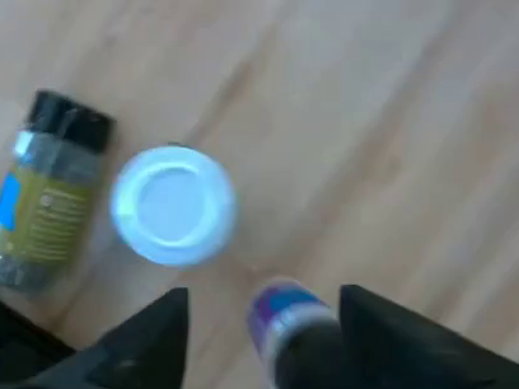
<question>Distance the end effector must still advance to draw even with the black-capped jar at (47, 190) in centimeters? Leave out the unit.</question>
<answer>11.1</answer>
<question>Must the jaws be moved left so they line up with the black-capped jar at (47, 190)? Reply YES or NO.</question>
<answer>YES</answer>
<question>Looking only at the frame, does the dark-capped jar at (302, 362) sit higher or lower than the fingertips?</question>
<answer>lower</answer>
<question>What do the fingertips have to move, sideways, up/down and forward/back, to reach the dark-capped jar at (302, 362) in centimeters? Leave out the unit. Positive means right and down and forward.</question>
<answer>(2.4, 5.6, 4.8)</answer>
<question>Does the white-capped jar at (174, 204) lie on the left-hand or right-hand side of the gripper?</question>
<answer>left</answer>
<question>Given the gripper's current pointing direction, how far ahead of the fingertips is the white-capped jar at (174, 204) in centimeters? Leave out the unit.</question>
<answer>5.1</answer>
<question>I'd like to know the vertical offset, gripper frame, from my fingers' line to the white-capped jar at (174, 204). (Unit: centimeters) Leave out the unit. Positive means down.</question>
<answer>-1.3</answer>
